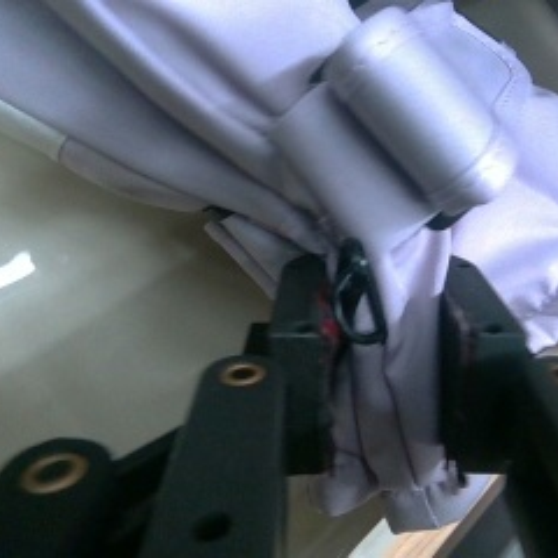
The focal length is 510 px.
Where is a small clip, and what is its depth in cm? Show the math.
Location: (354, 277)
Endpoints: (342, 246), (366, 343)
Size in pixels = √((366 − 342)² + (343 − 246)²) = 100 px
Real size ≈ 1.7 cm
Distance = focal length × real size / size in pixels = 510 × 1.7 / 100 = 8.7 cm
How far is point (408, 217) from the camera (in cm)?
8.4
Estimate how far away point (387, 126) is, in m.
0.080
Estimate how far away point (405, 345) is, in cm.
8.8
